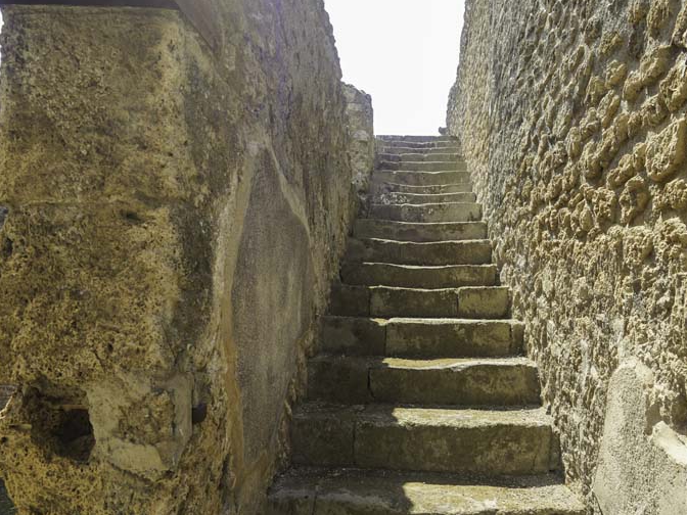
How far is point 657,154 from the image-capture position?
138 centimetres

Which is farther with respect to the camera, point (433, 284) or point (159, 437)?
point (433, 284)

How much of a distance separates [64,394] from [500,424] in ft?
6.18

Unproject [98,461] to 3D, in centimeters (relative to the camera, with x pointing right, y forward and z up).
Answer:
(-67, 138, -57)

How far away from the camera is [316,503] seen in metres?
2.11

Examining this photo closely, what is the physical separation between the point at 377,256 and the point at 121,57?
3.04 meters

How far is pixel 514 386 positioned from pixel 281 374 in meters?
1.35

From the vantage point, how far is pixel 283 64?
7.74ft

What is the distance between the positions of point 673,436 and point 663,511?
23cm

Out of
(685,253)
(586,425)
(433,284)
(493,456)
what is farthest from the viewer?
(433,284)

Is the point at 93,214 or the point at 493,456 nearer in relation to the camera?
the point at 93,214

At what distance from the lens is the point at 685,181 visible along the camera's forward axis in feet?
4.06

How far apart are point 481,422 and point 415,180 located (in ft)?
14.1

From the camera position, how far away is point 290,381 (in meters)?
2.48

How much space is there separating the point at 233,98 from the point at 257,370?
105cm

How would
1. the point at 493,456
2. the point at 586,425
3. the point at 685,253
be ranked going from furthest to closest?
the point at 493,456
the point at 586,425
the point at 685,253

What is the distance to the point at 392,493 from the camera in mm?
2159

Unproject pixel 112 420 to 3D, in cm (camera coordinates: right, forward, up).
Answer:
(-62, 136, -45)

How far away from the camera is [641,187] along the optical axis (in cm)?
150

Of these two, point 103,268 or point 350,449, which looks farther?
point 350,449

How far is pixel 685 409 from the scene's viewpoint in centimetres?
123

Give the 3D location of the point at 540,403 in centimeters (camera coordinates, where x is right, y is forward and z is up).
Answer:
(112, 255, -83)

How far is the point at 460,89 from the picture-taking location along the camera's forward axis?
762 cm
